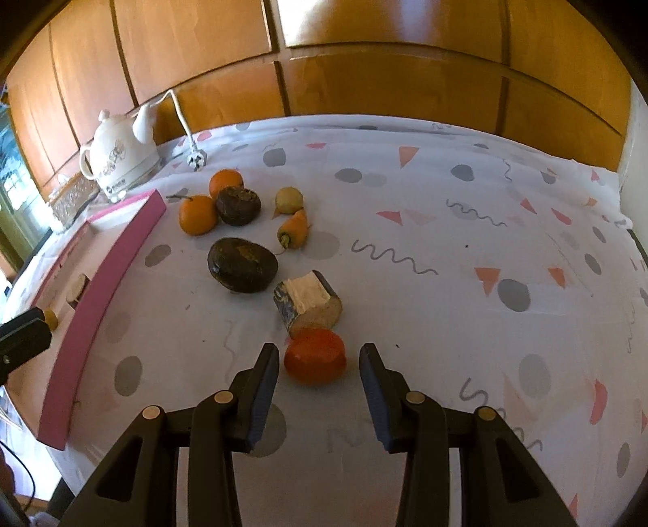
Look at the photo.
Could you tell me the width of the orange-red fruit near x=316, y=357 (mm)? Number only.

28

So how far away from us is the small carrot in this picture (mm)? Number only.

180

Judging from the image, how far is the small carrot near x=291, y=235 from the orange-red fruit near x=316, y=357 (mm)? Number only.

102

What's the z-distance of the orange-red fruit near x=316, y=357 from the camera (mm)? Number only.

106

